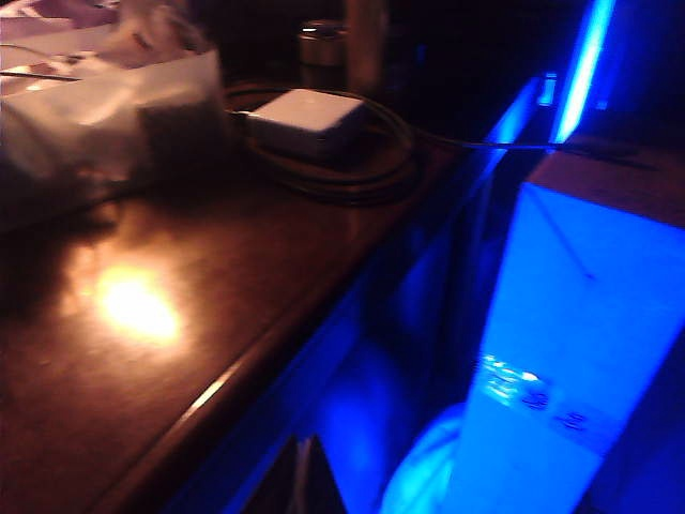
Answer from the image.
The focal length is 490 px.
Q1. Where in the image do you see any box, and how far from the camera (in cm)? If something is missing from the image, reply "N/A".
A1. (97, 107), 32.9 cm

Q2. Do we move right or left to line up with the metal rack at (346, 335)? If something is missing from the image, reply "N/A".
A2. N/A

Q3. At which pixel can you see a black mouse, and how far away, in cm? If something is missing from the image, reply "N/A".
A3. N/A

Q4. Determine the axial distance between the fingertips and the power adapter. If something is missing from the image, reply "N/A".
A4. 34.3 cm.

